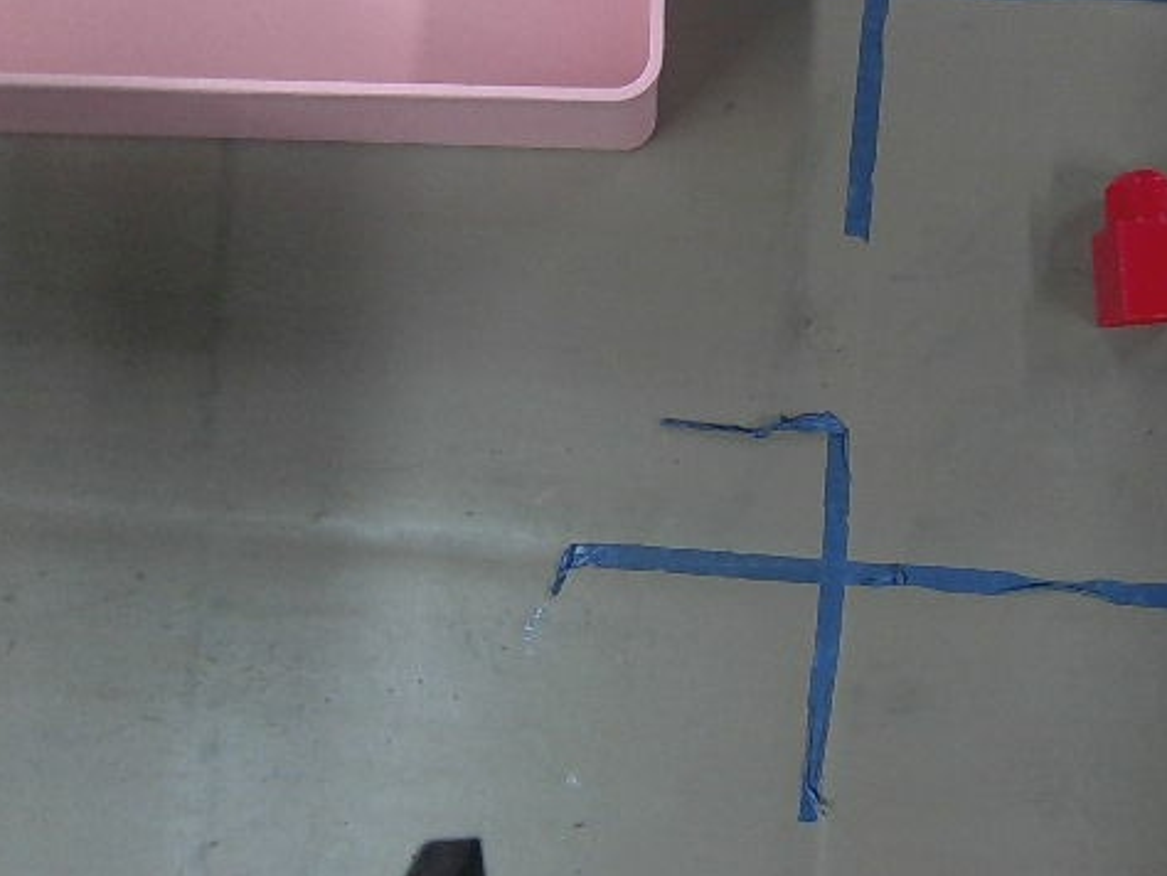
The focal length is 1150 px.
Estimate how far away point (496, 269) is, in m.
0.458
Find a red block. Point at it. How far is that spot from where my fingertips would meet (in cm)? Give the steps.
Where the fingertips would meet: at (827, 859), depth ≈ 16.0 cm
Red block: at (1146, 249), depth ≈ 42.9 cm
Ahead = object depth - fingertip depth = 42.9 - 16.0 = 26.9 cm
Right of the fingertips ≈ 13.9 cm
Down from the fingertips ≈ -13.2 cm
Total distance = sqrt(ahead^2 + right^2 + down^2) = sqrt(26.9^2 + 13.9^2 + (-13.2)^2) = 33.0 cm
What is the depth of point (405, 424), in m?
0.459
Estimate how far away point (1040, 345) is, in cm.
46.1
